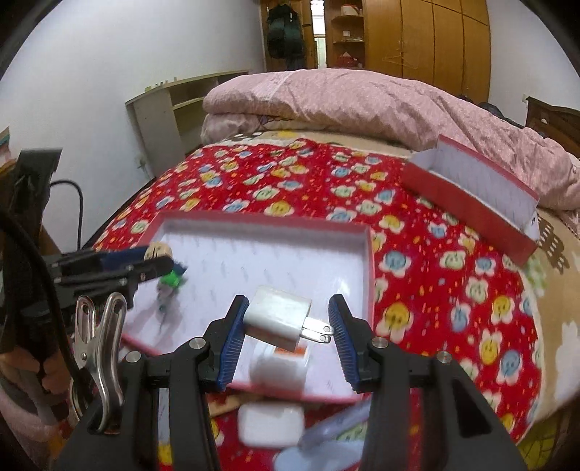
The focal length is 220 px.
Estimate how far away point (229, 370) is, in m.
0.073
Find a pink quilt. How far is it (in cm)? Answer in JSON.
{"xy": [363, 101], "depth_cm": 54.8}
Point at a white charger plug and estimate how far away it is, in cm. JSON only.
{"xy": [277, 318], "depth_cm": 10.0}
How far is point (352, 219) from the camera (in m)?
0.290
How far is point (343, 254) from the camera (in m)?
0.246
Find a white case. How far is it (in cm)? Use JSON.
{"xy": [270, 424], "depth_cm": 13.3}
